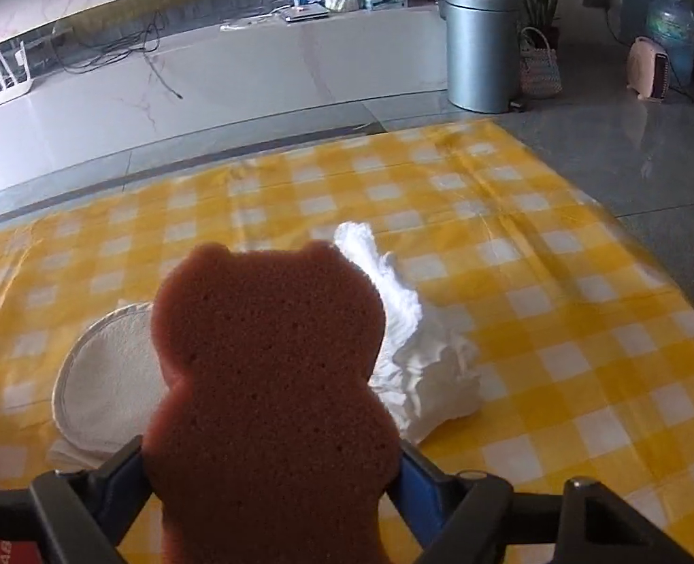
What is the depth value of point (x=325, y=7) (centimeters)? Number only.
156.8
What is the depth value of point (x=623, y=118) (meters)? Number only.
1.551
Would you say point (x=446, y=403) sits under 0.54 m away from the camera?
Yes.
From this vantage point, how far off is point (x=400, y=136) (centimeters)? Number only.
55.2
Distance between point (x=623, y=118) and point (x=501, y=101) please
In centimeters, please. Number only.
47.6
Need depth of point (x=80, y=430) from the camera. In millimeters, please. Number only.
268
